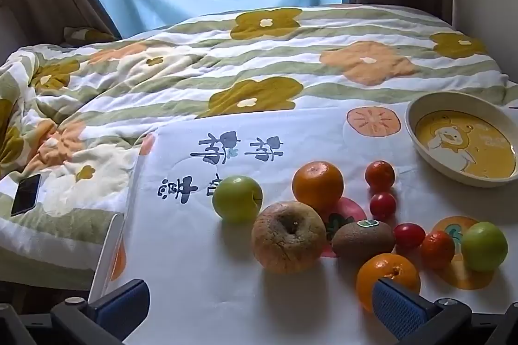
For which would a laser rangefinder at the camera measure a shorter light flight time: the kiwi or the phone? Format: JSON Answer: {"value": "the kiwi"}
If the image is cropped to the columns between its left edge and the kiwi's center, is the phone's center inside the crop? Format: JSON Answer: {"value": "yes"}
Moving the phone only sideways to close the gap with the kiwi, does it go left or right? Format: JSON Answer: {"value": "right"}
